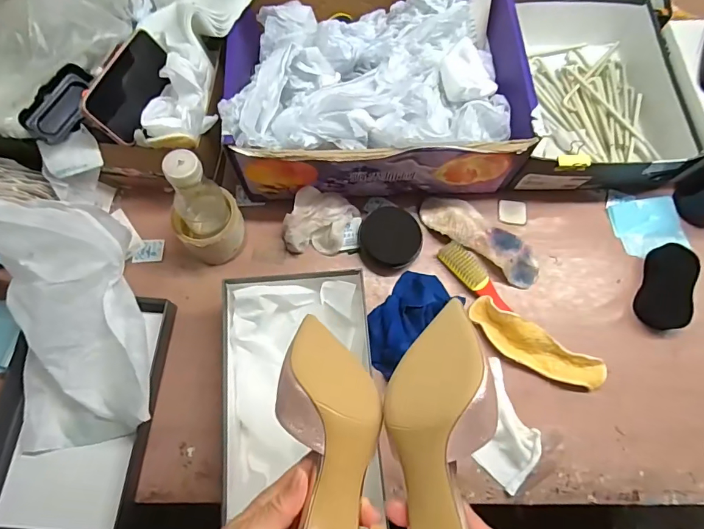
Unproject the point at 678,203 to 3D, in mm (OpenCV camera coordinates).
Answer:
(512, -96, 682)

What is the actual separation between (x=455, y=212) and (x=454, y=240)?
0.145 feet

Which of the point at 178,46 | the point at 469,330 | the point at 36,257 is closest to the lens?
the point at 469,330

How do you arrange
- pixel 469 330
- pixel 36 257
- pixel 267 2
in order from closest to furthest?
pixel 469 330
pixel 36 257
pixel 267 2

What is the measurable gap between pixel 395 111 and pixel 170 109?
0.970 ft

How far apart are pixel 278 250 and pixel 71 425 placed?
34.9cm

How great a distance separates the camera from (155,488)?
544 mm

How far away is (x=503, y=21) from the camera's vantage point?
0.63 m

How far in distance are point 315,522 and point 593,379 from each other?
18.20 inches

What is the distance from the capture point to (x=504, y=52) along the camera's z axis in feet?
2.07

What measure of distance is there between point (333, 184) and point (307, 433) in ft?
1.31

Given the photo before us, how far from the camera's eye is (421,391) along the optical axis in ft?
1.03

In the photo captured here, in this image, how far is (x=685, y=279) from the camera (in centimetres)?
61.4

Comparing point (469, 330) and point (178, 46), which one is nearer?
point (469, 330)

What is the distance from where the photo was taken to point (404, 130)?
0.54 meters

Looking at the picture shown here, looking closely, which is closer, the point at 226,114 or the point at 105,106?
the point at 226,114

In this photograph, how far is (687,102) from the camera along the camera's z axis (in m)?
0.63

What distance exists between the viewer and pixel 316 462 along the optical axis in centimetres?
31.5

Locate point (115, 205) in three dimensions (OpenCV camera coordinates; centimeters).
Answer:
(-36.3, -9.1, 66.9)

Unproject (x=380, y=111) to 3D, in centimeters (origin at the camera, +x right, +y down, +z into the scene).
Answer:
(3.8, -20.6, 58.9)

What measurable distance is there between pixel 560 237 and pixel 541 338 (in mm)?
176

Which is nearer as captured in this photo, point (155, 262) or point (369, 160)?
point (369, 160)

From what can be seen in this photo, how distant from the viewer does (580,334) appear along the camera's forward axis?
2.029 ft
